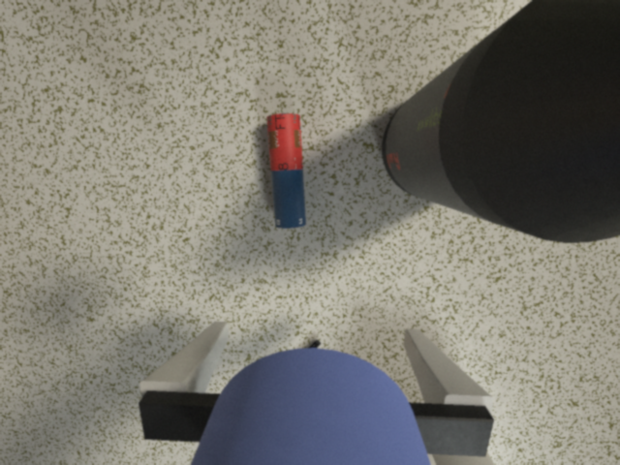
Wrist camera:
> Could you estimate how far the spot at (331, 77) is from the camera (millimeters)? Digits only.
192
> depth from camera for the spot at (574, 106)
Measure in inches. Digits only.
2.4
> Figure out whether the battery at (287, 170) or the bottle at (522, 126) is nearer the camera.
bottle
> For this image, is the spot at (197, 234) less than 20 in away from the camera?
yes
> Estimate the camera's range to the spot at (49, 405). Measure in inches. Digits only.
10.2
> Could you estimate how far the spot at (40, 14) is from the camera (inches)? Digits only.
7.6
